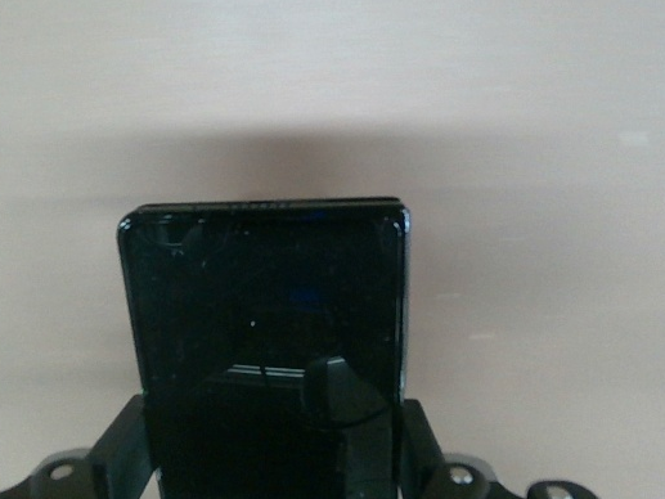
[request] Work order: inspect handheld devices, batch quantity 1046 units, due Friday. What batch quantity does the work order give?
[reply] 1046 units
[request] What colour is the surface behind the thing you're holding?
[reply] Pale beige
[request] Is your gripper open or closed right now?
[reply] Closed around an object
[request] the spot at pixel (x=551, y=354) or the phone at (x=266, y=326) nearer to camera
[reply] The phone at (x=266, y=326).
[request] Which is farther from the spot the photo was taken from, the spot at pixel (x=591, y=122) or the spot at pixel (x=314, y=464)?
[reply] The spot at pixel (x=591, y=122).
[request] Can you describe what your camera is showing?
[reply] A glossy black, phone-like rectangular object with rounded corners is held between two black gripper fingers in front of a plain, pale surface.
